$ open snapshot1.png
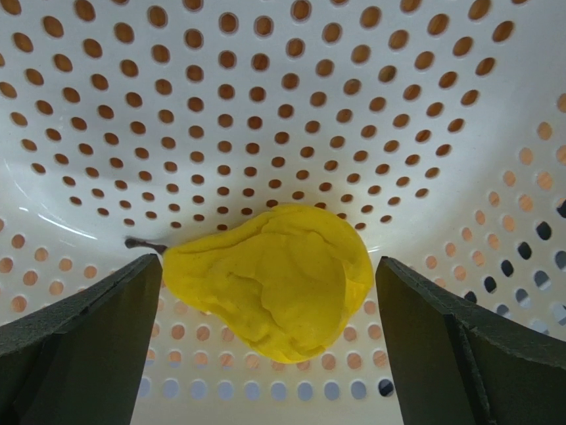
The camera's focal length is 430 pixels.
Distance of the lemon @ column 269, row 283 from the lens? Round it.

15 centimeters

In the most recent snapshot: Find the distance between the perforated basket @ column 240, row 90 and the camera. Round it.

15 centimeters

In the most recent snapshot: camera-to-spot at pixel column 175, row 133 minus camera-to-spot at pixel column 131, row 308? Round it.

5 centimeters

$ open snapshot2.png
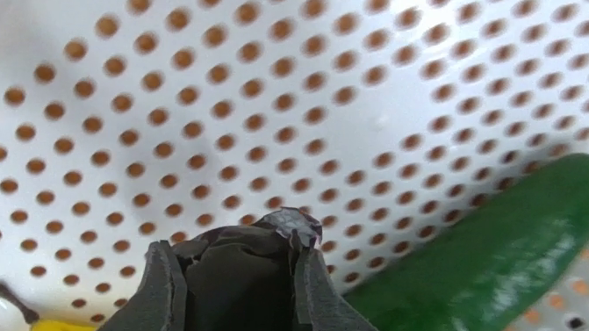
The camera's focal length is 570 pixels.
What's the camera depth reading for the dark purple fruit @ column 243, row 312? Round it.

12 centimeters

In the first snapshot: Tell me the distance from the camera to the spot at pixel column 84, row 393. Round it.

9 centimeters

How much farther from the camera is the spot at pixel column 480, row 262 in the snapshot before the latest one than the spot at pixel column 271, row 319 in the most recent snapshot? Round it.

5 centimeters

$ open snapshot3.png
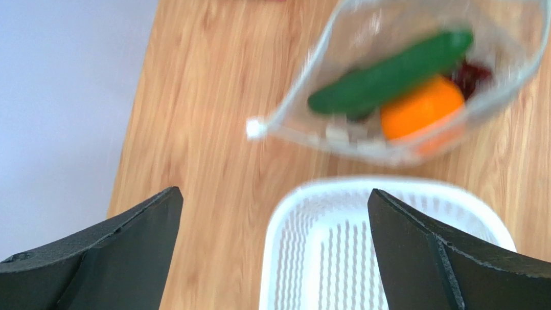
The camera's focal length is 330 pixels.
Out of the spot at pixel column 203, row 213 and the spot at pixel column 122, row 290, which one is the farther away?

the spot at pixel column 203, row 213

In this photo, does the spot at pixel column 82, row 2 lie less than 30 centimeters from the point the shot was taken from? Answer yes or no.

no

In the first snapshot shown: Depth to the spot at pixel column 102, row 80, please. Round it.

14 centimeters

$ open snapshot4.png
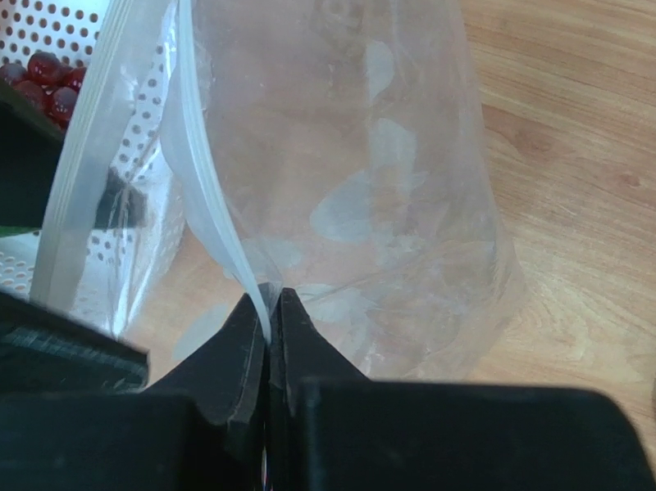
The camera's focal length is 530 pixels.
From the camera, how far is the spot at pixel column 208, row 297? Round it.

36 centimeters

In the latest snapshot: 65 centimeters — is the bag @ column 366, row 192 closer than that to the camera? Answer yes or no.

yes

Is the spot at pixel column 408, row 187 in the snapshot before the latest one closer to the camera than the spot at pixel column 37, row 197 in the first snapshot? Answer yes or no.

no

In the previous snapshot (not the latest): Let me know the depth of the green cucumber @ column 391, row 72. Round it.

29 centimeters

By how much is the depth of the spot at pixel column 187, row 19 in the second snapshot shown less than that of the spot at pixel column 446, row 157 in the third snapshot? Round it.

22 centimeters

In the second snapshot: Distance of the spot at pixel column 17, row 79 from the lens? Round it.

16 centimeters

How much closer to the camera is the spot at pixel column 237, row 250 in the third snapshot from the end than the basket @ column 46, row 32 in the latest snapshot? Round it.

22 centimeters

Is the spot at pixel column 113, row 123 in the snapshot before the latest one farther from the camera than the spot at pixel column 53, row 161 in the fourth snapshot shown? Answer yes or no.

yes

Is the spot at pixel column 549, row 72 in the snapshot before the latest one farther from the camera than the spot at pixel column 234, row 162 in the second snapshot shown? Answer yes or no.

yes

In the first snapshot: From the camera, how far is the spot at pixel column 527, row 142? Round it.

15 centimeters

